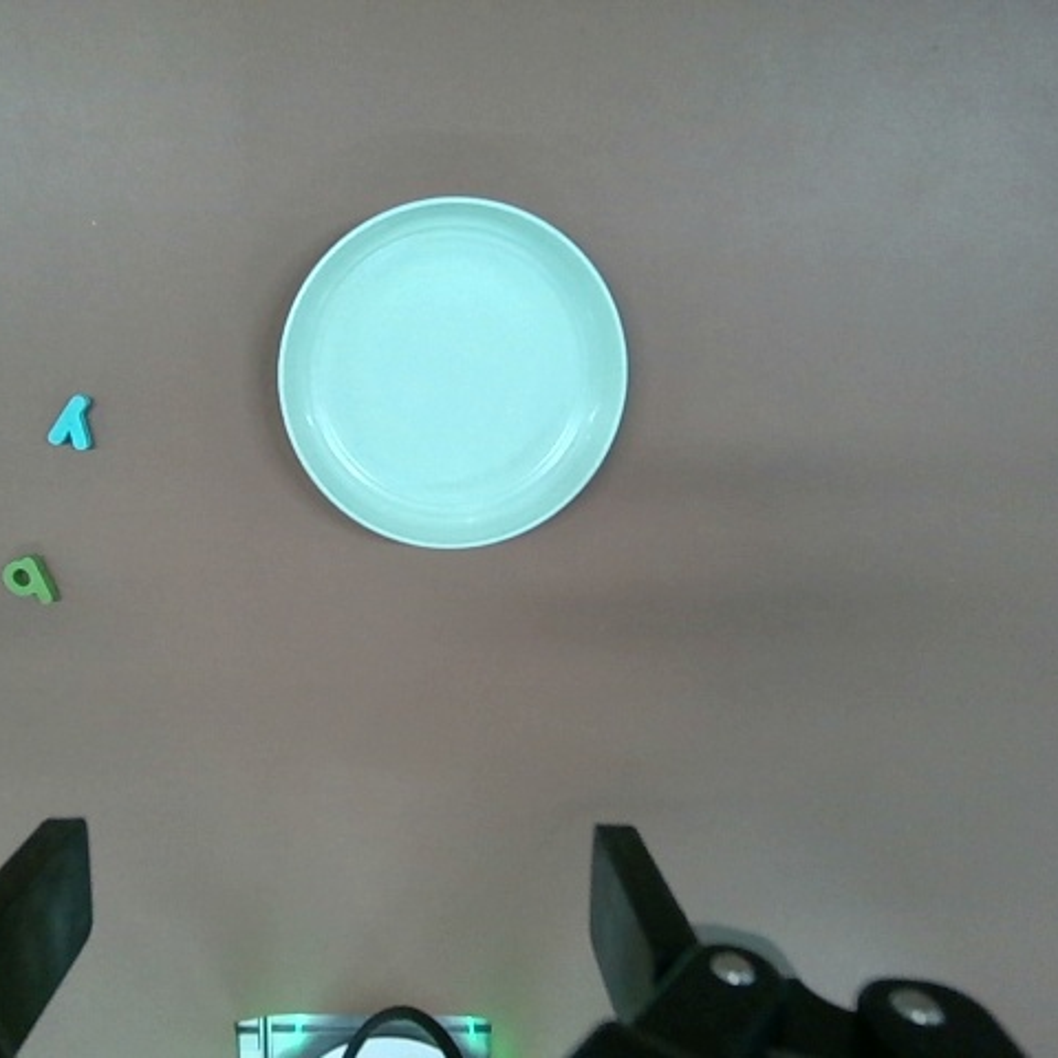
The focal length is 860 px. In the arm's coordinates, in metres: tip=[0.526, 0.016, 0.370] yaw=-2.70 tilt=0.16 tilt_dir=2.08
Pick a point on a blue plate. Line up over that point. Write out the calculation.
Blue plate: at (455, 364)
Where the gripper would land: (372, 465)
Gap right in the image ≈ 0.051 m
Gap up in the image ≈ 0.060 m
Image right, in the arm's axes = (cos(yaw), sin(yaw)) = (cos(-2.70), sin(-2.70)) = (-0.904, -0.427)
Image up, in the arm's axes = (-sin(yaw), cos(yaw)) = (0.427, -0.904)
Move = gap right × image right + gap up × image up = 0.051 × (-0.904, -0.427) + 0.060 × (0.427, -0.904) = (-0.020, -0.076) m
New position = tip + move = (0.526, 0.016) + (-0.020, -0.076) = (0.506, -0.060) m
Length of the move = √((-0.020)² + (-0.076)²) = 0.079 m
Lined up to begin with (within 0.02 m)? 0.079 ≥ 0.02, so no
